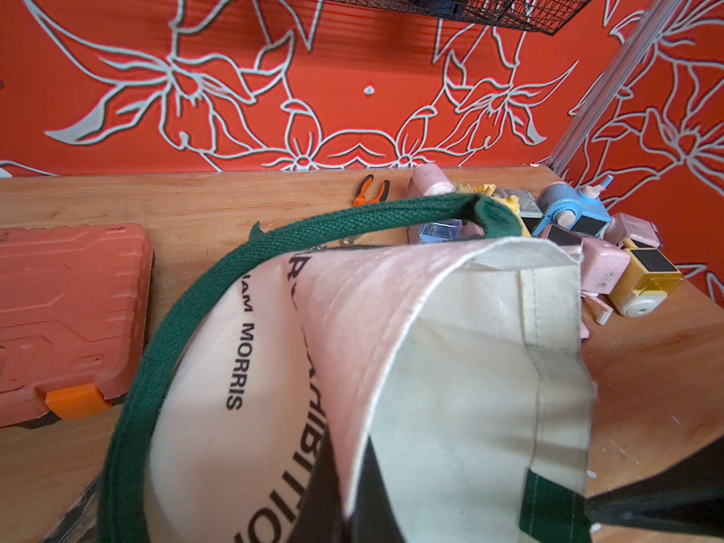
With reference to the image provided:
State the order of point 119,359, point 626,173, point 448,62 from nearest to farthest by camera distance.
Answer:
point 119,359 → point 448,62 → point 626,173

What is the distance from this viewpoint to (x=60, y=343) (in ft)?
0.79

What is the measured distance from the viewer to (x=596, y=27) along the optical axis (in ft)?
2.03

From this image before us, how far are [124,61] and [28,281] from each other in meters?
0.31

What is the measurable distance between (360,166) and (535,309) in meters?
0.54

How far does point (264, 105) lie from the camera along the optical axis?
49.9 centimetres

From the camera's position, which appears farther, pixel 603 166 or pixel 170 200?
pixel 603 166

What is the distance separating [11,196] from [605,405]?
0.83 m

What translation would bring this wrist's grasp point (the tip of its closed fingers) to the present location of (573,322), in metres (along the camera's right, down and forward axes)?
(0.116, -0.023, 0.072)

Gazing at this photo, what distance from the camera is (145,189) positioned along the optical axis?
45.9 centimetres

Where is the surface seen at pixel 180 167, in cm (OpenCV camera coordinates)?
(-32.6, -17.5, 51.8)

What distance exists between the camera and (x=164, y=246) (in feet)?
1.30

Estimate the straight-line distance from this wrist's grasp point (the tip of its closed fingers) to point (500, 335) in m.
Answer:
0.12

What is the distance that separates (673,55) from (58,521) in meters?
1.08

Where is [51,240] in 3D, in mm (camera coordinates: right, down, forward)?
(-329, -31, 297)

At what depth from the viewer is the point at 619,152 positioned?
2.391 ft

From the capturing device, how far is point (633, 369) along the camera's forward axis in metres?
0.43

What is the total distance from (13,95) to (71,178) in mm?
113

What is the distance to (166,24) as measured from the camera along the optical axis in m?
0.39

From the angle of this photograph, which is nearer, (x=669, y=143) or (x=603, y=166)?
(x=669, y=143)

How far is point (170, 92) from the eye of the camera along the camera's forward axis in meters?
0.44

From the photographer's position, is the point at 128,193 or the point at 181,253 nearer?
the point at 181,253

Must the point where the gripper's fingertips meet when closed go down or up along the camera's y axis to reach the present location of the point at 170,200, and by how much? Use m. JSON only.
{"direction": "up", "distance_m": 0.152}

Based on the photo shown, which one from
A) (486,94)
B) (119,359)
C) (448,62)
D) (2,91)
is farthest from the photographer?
(486,94)

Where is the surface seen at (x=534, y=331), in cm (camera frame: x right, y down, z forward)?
(9.3, 3.0, 17.4)

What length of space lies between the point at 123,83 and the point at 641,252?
0.79m

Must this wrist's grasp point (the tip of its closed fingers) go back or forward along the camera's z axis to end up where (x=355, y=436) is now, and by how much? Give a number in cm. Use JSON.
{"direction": "back", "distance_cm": 2.3}
